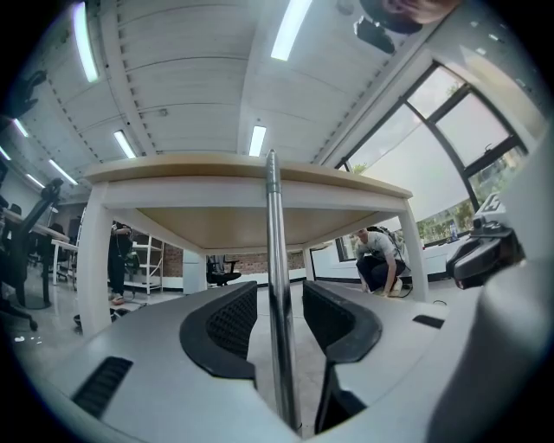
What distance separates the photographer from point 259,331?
89.1cm

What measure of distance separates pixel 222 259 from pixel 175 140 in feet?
8.308

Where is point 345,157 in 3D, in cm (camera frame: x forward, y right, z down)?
(257.7, 148.9, -140.4)

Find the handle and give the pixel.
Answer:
(274, 251)

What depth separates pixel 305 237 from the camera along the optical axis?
92.1cm

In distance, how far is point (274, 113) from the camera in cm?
185.6

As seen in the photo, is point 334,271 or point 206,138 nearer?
point 206,138

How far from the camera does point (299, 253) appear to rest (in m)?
3.659

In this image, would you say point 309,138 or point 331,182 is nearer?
point 331,182

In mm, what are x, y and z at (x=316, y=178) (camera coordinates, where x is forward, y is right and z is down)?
(238, 71, -80)

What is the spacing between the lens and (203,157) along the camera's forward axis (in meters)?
0.173

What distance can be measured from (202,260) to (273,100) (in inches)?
93.16

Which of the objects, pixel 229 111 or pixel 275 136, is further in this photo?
pixel 275 136

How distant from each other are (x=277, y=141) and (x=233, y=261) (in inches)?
101.77

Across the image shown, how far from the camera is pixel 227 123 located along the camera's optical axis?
1.888m

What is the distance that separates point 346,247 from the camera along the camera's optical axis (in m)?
2.721

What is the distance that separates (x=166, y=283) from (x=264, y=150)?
393.7 cm

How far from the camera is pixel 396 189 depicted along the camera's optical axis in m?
0.326
